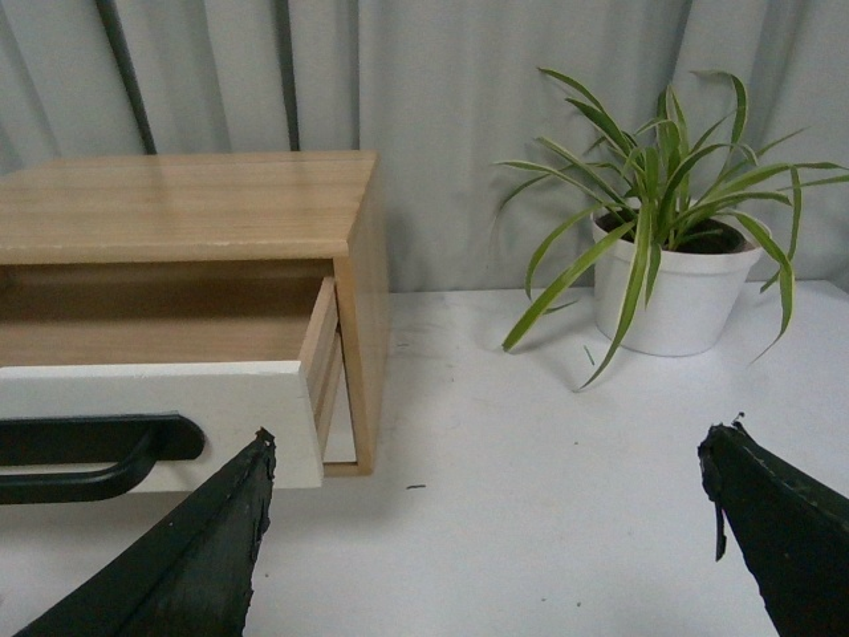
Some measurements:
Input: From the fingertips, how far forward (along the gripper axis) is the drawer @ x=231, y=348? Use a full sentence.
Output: The along-axis distance from the fingertips to the drawer @ x=231, y=348 works out to 9.3 inches.
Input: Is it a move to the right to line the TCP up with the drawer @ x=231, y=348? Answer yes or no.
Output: No.
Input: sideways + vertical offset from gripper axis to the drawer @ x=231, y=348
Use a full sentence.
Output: Aligning the claw with the drawer @ x=231, y=348 in the gripper's frame takes 5.7 inches left and 5.1 inches down.
